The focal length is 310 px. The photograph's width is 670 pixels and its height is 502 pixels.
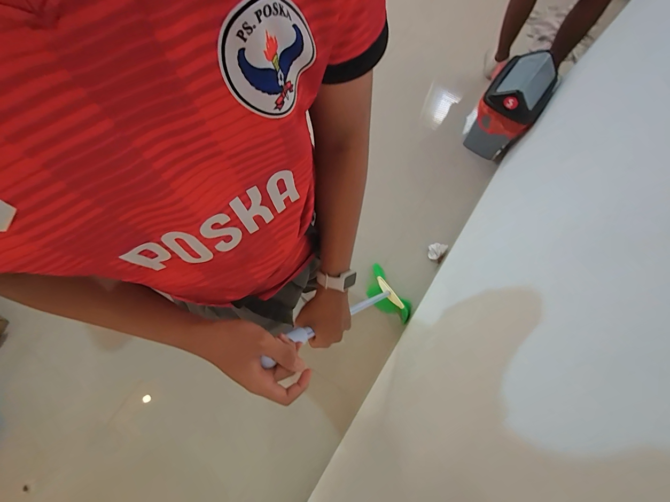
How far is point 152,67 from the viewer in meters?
0.163

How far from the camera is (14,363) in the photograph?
1345mm

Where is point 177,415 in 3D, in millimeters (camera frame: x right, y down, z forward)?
(-739, 771, 1428)

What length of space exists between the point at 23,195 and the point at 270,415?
1352 millimetres

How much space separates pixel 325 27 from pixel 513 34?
1661 millimetres

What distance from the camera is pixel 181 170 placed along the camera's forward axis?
215 millimetres

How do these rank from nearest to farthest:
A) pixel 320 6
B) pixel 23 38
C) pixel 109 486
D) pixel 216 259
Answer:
pixel 23 38 < pixel 320 6 < pixel 216 259 < pixel 109 486

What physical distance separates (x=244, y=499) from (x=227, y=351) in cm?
120.4

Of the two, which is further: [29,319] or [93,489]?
[29,319]

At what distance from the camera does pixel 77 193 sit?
188 mm

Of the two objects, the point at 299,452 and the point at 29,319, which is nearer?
the point at 299,452

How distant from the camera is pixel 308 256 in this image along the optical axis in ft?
1.543

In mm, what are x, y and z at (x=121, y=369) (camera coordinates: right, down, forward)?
(-1050, 582, 1501)

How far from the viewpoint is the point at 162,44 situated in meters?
0.157

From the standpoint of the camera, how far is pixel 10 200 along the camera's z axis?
17.1 cm

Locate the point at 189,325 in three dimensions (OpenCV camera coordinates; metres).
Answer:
(-0.170, 0.087, 0.356)

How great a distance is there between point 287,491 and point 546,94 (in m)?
1.792

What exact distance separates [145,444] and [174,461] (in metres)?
0.149

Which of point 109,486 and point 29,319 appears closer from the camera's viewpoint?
point 109,486

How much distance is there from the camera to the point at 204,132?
0.205 meters

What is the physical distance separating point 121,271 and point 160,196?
106 mm

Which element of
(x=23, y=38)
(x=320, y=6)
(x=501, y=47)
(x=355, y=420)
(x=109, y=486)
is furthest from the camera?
(x=501, y=47)

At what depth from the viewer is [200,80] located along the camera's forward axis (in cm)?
18.0
